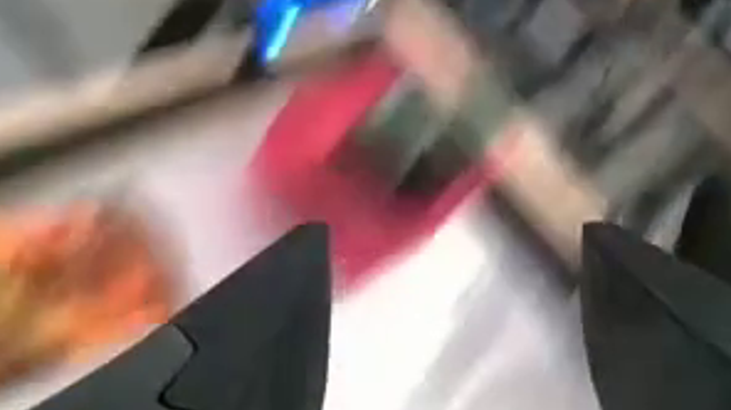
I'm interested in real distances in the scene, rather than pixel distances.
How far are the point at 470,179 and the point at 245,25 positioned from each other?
0.673ft

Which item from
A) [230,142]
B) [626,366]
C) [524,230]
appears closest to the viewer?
[626,366]

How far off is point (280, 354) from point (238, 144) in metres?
0.50

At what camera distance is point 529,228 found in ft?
2.52

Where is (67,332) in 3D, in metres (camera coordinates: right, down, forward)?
(-0.141, 0.059, 0.391)

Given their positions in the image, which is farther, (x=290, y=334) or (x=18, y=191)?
(x=18, y=191)

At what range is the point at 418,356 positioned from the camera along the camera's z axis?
1.840 ft

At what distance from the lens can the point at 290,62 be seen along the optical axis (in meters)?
0.65

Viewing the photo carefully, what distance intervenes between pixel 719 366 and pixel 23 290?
0.37 m

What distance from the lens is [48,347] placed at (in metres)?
0.38

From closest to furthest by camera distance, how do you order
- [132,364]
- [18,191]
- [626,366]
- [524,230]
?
[132,364] → [626,366] → [18,191] → [524,230]

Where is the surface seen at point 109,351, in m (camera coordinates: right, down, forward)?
(-0.124, 0.070, 0.402)

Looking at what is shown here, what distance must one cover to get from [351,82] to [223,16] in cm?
10.8

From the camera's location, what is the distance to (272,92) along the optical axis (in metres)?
0.61

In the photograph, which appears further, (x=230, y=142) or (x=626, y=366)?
(x=230, y=142)

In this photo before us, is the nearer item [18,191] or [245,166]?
[18,191]

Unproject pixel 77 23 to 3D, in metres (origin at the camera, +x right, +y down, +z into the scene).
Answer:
(-0.668, -0.424, 1.845)

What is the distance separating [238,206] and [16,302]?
176 millimetres

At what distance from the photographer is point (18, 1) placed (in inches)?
69.46

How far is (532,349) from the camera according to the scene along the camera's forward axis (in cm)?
65.8

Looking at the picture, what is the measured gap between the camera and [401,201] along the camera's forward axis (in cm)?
56.3

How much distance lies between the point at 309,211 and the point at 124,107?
0.13m

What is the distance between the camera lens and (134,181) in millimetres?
485
